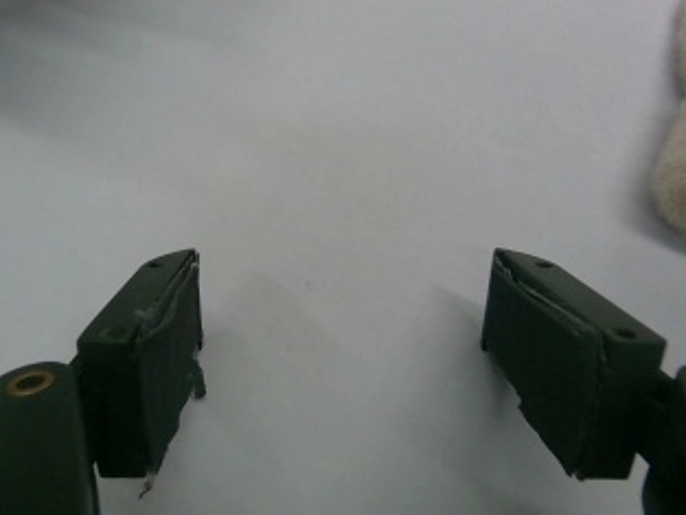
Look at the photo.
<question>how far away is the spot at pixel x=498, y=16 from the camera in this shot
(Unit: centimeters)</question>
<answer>17.7 cm</answer>
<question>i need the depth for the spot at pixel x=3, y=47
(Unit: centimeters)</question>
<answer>15.5 cm</answer>
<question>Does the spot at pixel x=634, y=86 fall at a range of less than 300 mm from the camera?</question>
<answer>Yes</answer>
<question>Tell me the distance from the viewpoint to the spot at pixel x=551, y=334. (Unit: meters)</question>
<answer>0.075 m</answer>
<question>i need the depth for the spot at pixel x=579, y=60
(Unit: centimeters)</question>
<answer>16.5 cm</answer>
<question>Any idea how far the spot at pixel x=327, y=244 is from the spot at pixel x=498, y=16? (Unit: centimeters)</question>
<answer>11.7 cm</answer>
